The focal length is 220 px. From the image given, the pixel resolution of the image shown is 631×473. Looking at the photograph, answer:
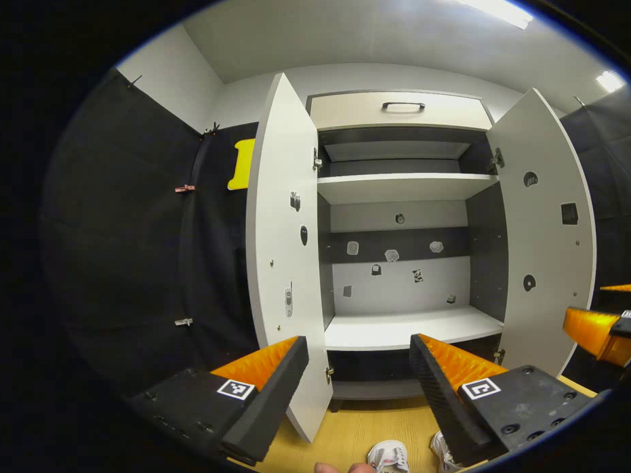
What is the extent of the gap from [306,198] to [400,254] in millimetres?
431

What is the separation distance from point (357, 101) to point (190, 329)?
4.142ft

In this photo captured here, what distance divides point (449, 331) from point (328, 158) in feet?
2.341

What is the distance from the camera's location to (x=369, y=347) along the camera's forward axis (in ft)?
1.416

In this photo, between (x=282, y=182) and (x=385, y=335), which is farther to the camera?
(x=385, y=335)

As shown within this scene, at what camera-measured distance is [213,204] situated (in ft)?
3.347

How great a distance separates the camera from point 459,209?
25.61 inches

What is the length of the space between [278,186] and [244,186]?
0.801m

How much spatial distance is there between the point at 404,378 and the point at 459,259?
0.500 metres

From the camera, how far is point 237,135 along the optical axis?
1.083m

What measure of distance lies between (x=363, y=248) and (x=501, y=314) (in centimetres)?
50.6

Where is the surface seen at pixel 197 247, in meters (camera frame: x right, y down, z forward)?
(-0.591, 0.062, 0.965)

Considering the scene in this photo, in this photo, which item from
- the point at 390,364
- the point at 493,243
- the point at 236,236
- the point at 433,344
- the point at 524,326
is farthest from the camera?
the point at 236,236

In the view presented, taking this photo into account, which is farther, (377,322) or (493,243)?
(377,322)

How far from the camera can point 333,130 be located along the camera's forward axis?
526mm

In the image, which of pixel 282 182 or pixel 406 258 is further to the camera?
pixel 406 258

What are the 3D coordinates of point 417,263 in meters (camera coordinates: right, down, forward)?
(0.349, 0.110, 0.680)

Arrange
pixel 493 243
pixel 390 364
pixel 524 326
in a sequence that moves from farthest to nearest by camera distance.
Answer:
pixel 390 364 > pixel 493 243 > pixel 524 326

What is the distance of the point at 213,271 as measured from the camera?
0.961 m

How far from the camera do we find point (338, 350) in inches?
17.73

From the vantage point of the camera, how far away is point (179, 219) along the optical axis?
3.110ft

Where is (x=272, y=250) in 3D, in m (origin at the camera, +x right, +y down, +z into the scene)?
(-0.059, 0.021, 0.288)

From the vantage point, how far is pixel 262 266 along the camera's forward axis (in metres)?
0.259
